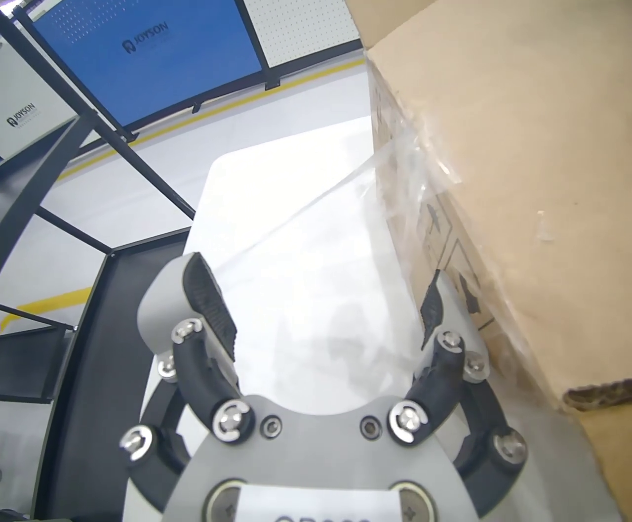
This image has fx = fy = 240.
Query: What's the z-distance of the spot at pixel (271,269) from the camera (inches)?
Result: 11.6 inches
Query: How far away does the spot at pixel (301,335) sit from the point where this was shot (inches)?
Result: 9.7 inches
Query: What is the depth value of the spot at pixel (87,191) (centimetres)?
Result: 180.9 centimetres
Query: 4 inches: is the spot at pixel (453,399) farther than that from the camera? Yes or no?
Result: no
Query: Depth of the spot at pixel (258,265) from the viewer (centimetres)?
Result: 30.2 centimetres
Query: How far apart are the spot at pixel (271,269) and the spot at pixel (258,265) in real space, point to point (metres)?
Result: 0.021 metres
